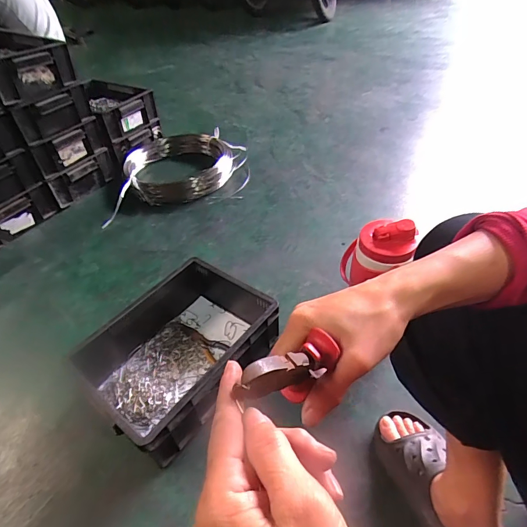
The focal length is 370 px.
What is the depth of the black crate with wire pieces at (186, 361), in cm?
73.3
